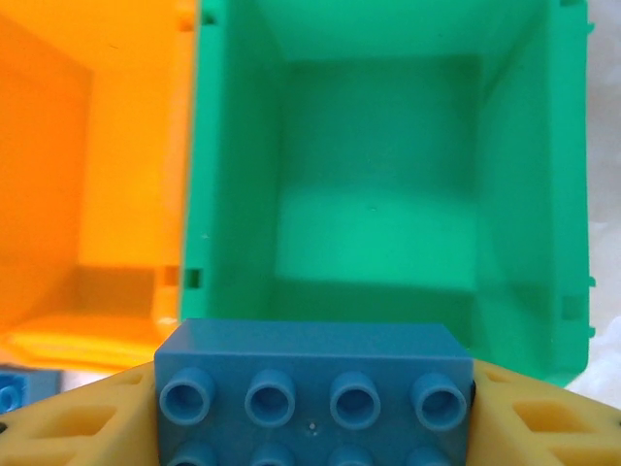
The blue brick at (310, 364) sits 3 inches from the camera.
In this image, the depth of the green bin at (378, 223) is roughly 8 inches.
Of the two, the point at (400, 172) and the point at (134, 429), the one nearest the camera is the point at (134, 429).
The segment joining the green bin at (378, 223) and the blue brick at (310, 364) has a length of 5 inches.
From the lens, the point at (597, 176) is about 7 inches away.
